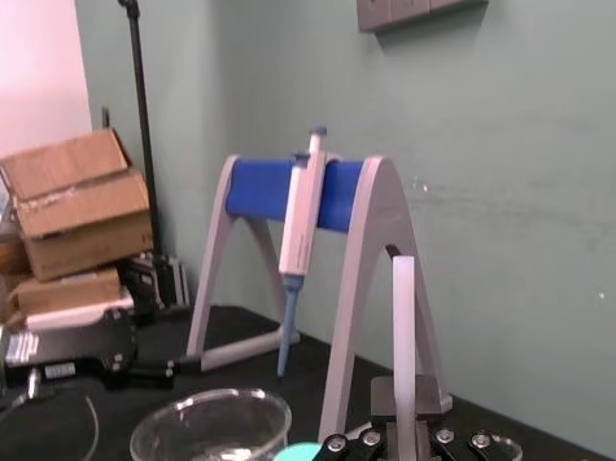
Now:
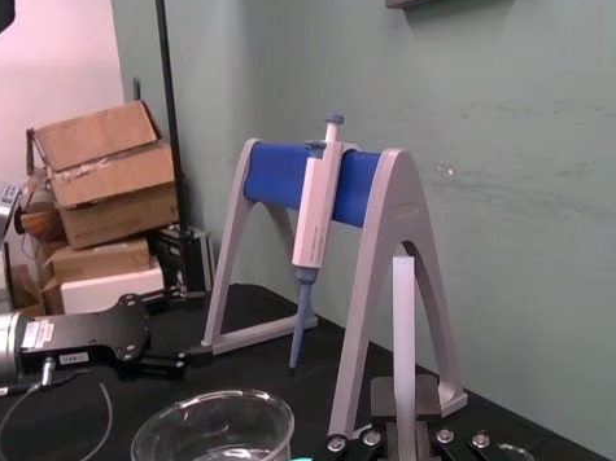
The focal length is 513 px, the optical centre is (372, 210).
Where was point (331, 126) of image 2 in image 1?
[314, 137]
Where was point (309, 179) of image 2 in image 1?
[294, 187]
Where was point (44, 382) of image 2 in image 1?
[31, 395]
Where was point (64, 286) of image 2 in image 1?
[29, 319]
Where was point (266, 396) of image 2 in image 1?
[261, 394]
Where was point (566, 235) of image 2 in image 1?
[538, 243]
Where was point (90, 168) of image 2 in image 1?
[58, 198]
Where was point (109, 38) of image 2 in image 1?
[77, 68]
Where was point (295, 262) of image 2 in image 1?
[281, 269]
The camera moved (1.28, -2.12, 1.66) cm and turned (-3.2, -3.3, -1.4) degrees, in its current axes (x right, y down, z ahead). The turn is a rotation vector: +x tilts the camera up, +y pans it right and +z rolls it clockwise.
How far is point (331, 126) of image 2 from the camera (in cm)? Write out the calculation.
Match in image 1: (314, 137)
Lens distortion: small
Without the rotation = (314, 137) rotated by (3.2, 3.3, 1.4) degrees = (346, 107)
Parallax in y = 107 − 126 = -19 px
Pixels from centre = 107 − 210 = -103 px
Depth = (focal length × move down − pixels from centre × move ahead) ÷ parallax = (513 × (-2.12) − (-103) × 1.66) ÷ (-19) = (-1087.56 − (-170.98)) ÷ (-19) = -916.58 ÷ (-19) = 48.2 cm
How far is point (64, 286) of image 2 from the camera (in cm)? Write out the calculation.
Match in image 1: (29, 319)
Lens distortion: small
Without the rotation = (29, 319) rotated by (3.2, 3.3, 1.4) degrees = (71, 278)
Parallax in y = 278 − 286 = -8 px, too small to triangulate
Estimated depth ≈ 158.8 cm
